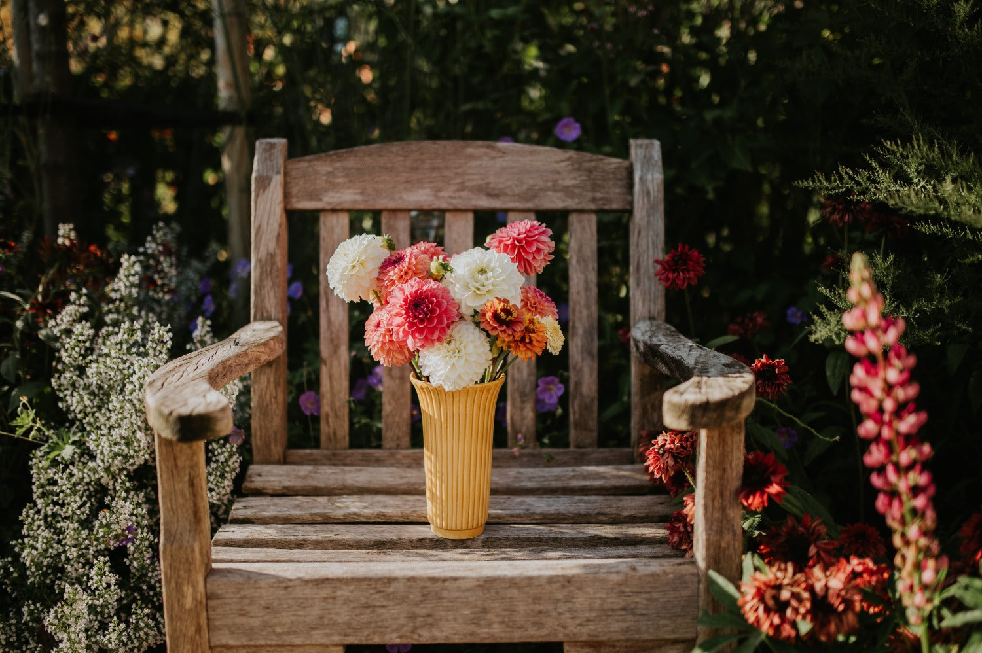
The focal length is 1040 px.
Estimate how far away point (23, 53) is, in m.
1.71
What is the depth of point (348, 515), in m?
1.30
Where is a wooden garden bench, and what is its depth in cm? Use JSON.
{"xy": [372, 503], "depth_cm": 132.7}
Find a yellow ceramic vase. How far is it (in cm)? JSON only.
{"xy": [457, 455], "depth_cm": 121.3}
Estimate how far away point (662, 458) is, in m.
1.22
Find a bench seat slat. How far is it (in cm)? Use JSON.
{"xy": [416, 479], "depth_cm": 138.6}
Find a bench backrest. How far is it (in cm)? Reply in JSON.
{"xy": [457, 198], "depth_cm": 146.5}
